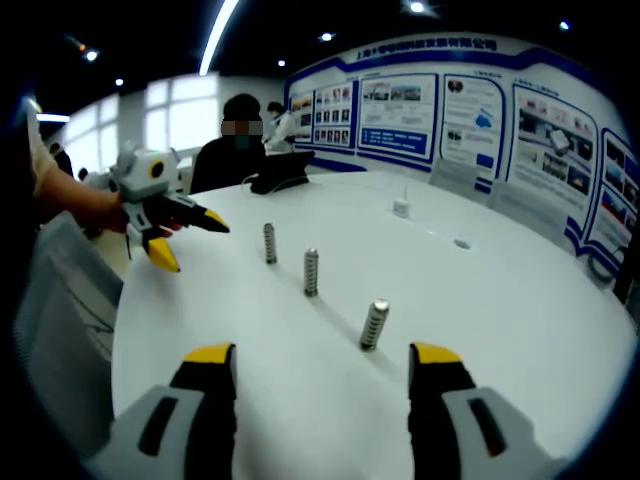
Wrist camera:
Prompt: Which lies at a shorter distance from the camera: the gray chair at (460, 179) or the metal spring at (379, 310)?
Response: the metal spring

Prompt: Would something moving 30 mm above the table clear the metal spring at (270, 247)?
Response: no

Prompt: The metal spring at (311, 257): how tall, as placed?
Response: about 54 mm

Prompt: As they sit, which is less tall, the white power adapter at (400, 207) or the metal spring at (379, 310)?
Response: the white power adapter

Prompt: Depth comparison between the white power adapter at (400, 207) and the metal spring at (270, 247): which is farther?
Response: the white power adapter

